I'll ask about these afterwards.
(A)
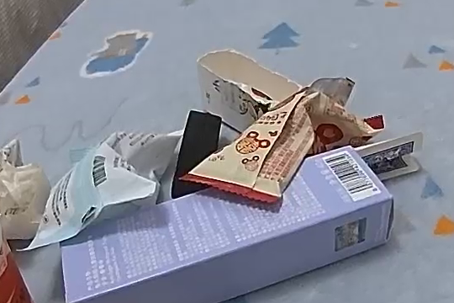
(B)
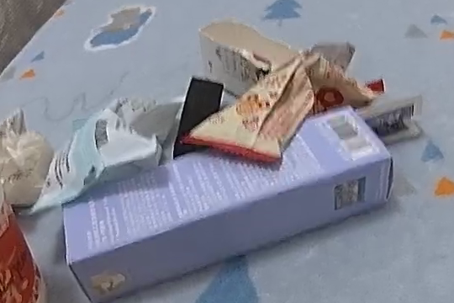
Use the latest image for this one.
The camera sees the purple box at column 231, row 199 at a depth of 8.5 in.
